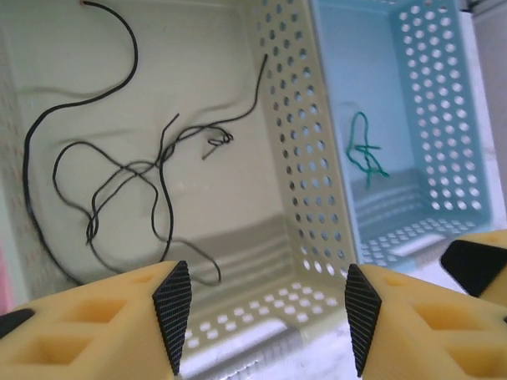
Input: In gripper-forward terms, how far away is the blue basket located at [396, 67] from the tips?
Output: 36.4 cm
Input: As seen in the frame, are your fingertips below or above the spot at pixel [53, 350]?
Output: above
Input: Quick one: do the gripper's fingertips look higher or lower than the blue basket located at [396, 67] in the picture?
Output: lower
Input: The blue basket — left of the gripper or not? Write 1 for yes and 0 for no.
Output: 0
